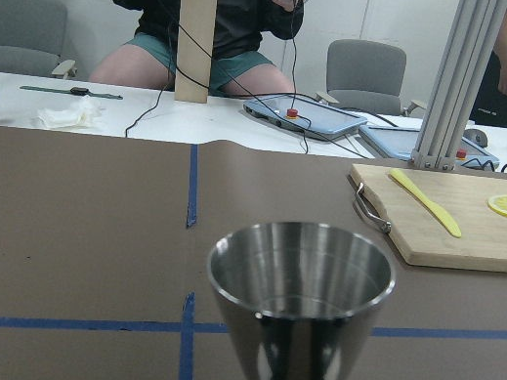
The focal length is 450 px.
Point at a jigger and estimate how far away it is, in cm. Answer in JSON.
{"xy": [302, 287], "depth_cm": 16.1}
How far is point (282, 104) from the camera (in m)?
1.299
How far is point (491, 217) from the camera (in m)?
0.584
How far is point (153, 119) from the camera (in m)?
1.125
